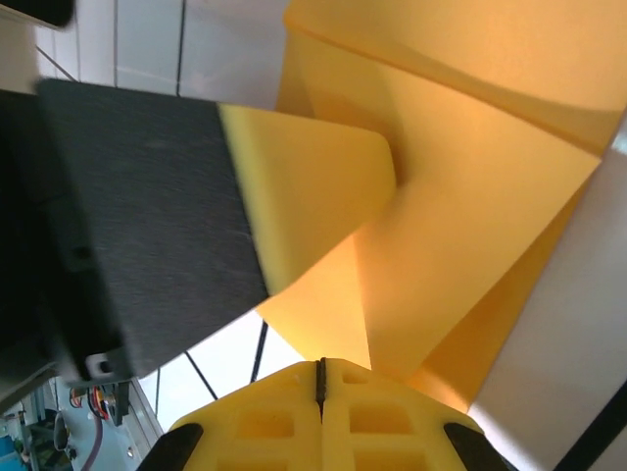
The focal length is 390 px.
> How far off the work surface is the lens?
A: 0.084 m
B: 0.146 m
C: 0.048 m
A
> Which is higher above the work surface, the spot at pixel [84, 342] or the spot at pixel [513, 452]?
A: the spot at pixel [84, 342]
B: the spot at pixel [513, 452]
A
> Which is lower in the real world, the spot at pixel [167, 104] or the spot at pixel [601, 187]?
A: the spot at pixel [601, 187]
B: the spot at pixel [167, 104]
A
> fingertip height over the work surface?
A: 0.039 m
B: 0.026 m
B
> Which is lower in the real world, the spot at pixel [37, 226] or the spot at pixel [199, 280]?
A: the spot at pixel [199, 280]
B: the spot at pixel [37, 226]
A
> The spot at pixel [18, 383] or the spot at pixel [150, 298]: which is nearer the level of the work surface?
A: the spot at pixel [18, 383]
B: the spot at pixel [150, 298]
B
